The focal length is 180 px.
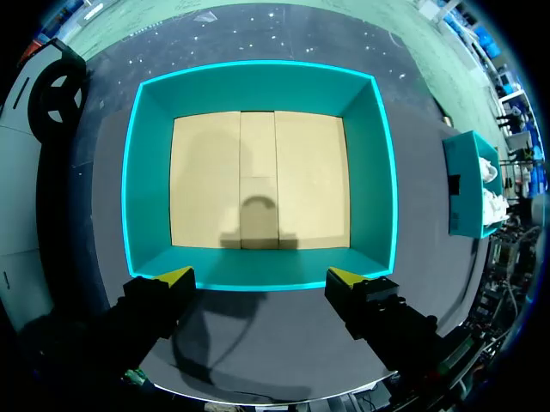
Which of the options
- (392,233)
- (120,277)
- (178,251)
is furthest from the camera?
(120,277)

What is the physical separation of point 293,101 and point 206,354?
61.2 centimetres

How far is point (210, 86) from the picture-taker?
23.5 cm

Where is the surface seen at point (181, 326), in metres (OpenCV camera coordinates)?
(-0.210, 0.292, 0.330)

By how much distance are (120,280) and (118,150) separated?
327mm

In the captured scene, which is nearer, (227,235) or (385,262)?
(385,262)

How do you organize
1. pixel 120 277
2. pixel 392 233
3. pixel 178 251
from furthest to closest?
pixel 120 277
pixel 178 251
pixel 392 233

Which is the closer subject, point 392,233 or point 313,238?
point 392,233

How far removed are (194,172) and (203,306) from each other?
283mm

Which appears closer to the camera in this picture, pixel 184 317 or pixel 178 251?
pixel 178 251

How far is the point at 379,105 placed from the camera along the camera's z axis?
0.200 metres

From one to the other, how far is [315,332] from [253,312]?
16.0 cm

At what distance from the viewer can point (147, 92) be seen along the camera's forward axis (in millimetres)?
203

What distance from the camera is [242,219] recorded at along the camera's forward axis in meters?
0.328

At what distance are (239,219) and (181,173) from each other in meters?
0.145

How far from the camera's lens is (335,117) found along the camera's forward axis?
1.083 ft

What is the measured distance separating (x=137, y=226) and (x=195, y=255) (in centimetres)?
10.9

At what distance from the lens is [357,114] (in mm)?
266

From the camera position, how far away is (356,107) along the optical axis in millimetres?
266

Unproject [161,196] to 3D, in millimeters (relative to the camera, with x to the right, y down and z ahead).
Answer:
(-197, -16, 294)

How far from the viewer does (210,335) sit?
333 mm

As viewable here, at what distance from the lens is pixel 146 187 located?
0.243m

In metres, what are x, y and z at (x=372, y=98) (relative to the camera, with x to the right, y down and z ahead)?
(0.159, -0.165, 0.210)
